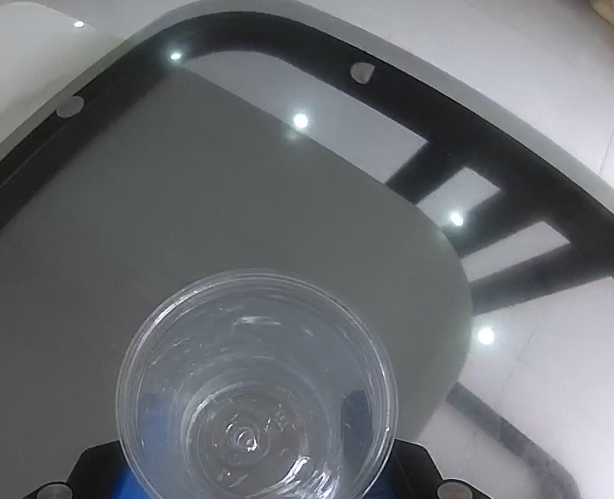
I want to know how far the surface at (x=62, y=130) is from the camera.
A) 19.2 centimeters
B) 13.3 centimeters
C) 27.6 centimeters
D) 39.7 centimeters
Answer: C) 27.6 centimeters
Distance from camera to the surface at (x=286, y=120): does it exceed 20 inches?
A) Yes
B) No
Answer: B) No
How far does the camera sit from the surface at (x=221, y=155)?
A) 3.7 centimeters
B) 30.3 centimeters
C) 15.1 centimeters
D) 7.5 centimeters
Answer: B) 30.3 centimeters
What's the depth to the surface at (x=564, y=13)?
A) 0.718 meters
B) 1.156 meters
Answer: B) 1.156 meters
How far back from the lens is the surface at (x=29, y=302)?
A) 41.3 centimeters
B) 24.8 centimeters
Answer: B) 24.8 centimeters
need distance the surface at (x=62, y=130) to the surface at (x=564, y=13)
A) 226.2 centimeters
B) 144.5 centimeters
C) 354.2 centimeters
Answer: B) 144.5 centimeters
